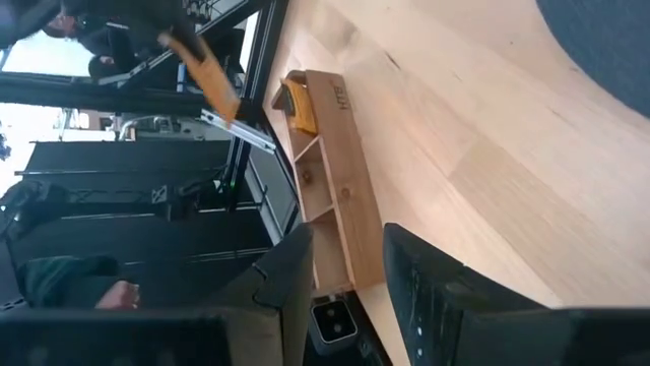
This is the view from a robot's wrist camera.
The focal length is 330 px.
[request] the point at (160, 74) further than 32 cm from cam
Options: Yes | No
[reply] Yes
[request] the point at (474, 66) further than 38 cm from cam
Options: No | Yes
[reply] No
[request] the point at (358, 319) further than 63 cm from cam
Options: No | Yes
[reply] No
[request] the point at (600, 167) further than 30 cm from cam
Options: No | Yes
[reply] No
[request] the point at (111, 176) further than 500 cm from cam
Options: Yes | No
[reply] No
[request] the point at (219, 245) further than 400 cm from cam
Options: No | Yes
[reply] No
